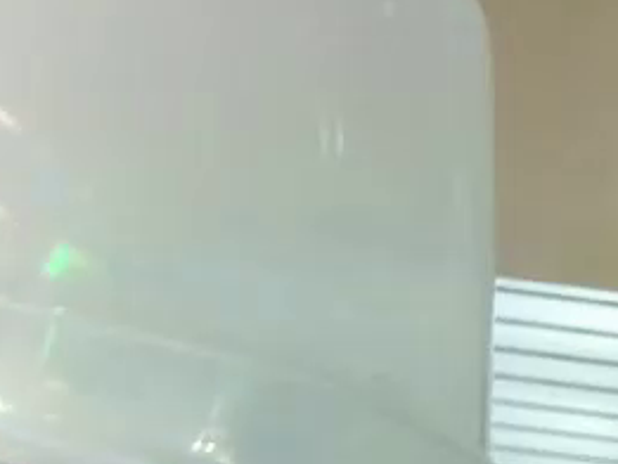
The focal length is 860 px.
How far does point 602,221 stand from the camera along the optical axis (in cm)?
33.6

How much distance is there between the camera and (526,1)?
28.4 centimetres

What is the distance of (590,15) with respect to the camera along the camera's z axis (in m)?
0.281

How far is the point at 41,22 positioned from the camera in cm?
26.6

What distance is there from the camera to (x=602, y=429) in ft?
2.120

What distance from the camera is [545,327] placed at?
592mm

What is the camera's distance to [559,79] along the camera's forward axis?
0.300 metres

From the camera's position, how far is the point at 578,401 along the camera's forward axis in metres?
0.631
